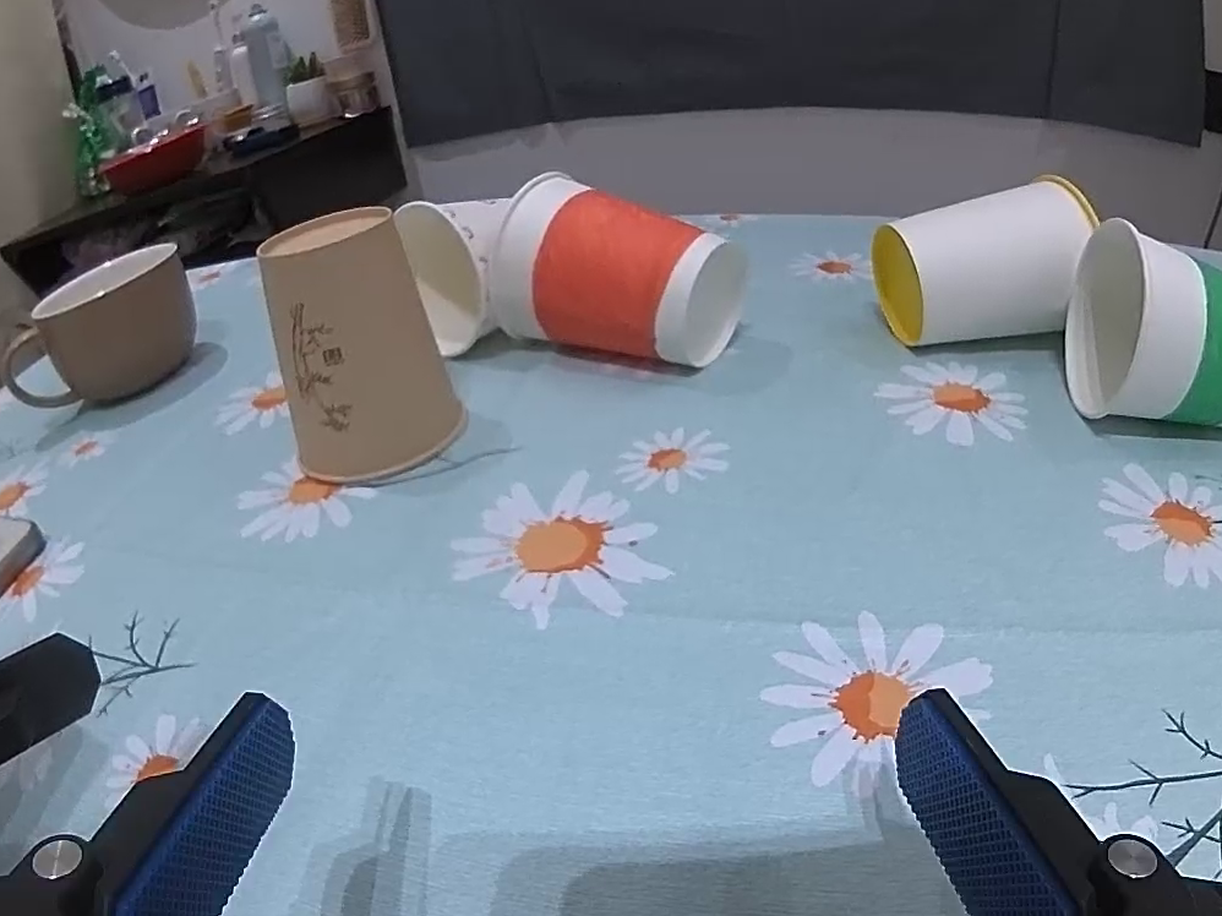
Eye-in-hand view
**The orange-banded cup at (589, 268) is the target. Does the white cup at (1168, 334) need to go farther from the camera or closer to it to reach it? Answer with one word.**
farther

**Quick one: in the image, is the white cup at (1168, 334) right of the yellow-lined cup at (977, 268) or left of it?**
right

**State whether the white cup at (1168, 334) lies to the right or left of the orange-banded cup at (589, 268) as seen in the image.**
right

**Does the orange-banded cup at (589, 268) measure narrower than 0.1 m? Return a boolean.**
true

